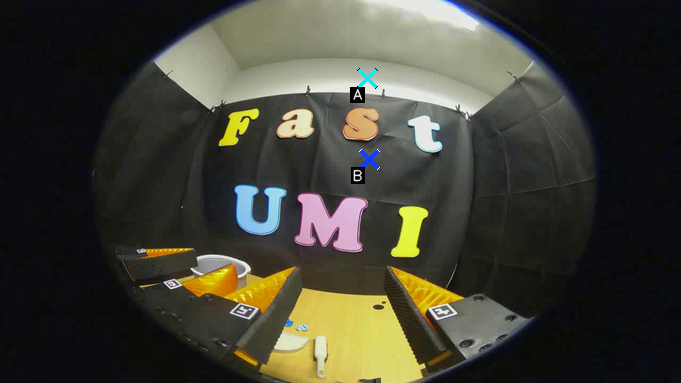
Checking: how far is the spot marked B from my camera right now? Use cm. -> 81 cm
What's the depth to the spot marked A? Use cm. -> 89 cm
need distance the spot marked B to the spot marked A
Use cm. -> 71 cm
